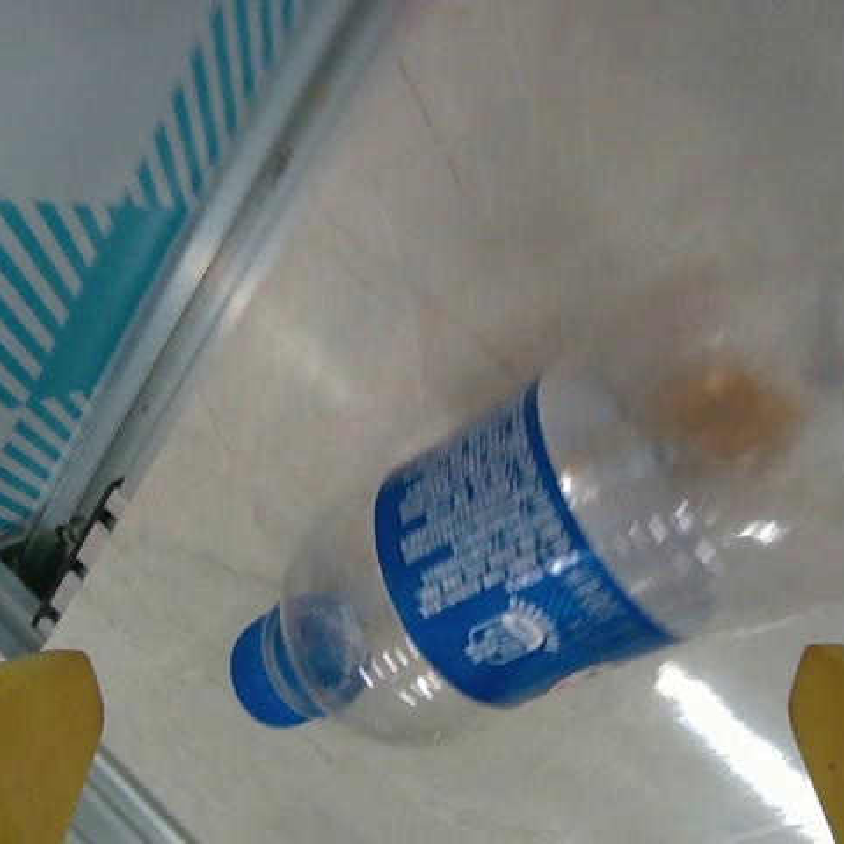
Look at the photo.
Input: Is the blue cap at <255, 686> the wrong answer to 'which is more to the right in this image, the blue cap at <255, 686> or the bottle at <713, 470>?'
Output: yes
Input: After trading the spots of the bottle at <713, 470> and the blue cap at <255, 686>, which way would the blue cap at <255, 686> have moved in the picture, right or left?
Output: right
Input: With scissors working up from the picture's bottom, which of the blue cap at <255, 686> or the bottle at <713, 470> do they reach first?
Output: the blue cap
